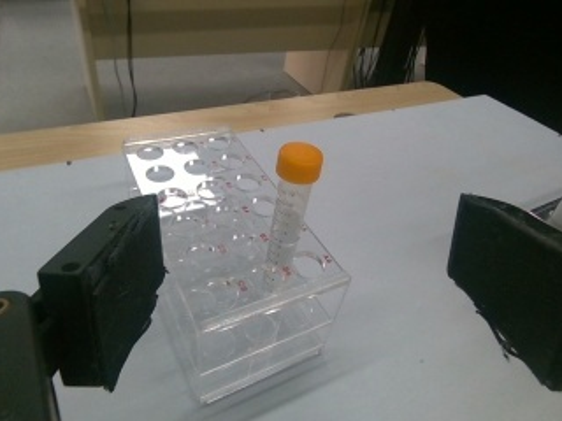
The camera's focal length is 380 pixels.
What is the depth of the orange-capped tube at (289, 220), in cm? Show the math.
Actual span ≈ 7.0 cm
Opposite edges: (278, 289), (303, 142)
Span in pixels = √((303 − 278)² + (289 − 142)²) = 149 px
Depth = focal length × actual span / span in pixels = 380 × 7.0 / 149 = 17.9 cm
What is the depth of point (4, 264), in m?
0.256
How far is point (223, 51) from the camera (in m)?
1.535
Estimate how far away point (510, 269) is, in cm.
7.9
